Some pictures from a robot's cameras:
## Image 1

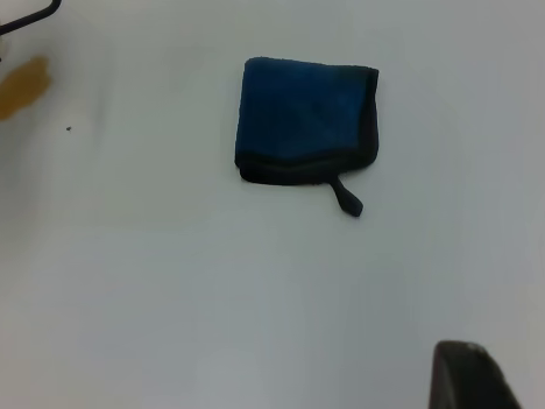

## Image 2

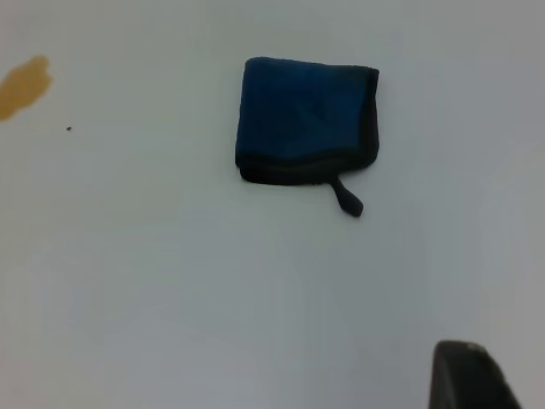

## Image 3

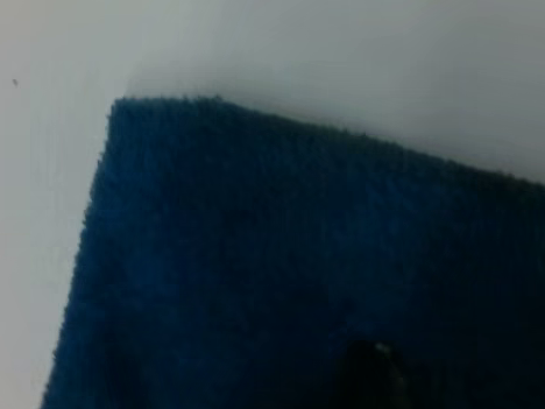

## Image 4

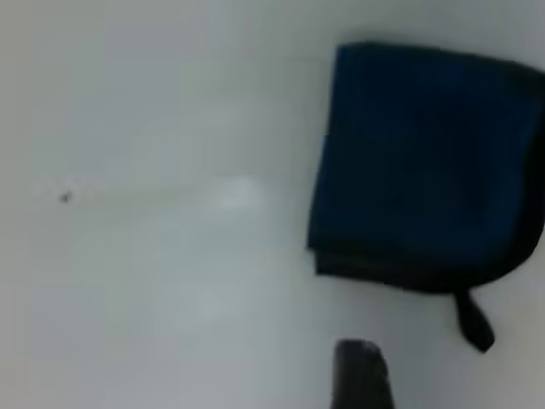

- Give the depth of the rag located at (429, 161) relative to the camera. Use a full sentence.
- From the lens, the rag located at (429, 161) is about 355mm away.
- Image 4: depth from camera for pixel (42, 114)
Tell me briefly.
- From the lens, pixel (42, 114) is about 346mm away.
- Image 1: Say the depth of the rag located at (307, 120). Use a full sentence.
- Measured from the camera, the rag located at (307, 120) is 583mm away.
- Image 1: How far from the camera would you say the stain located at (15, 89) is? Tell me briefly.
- The scene depth at the stain located at (15, 89) is 620mm.
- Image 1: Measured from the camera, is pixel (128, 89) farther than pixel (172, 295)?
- yes
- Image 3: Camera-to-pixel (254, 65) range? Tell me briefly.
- Pixel (254, 65) lies at roughly 138mm from the camera.
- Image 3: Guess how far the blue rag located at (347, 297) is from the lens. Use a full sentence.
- The blue rag located at (347, 297) is at a depth of 123mm.
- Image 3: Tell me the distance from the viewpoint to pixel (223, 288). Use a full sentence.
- Seen from the camera, pixel (223, 288) lies at a depth of 122mm.
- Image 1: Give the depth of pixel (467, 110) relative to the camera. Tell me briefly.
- Looking through the camera, pixel (467, 110) is about 607mm away.
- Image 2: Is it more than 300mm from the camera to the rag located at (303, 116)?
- yes
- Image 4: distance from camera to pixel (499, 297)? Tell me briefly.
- The image puts pixel (499, 297) at a depth of 379mm.
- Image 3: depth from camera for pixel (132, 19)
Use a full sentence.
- From the look of it, pixel (132, 19) is 136mm from the camera.
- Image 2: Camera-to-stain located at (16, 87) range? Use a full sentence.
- From the look of it, the stain located at (16, 87) is 621mm from the camera.
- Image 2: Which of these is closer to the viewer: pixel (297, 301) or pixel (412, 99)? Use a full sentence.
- Measured from the camera, the closer of pixel (297, 301) and pixel (412, 99) is pixel (297, 301).
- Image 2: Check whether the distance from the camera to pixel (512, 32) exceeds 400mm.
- yes
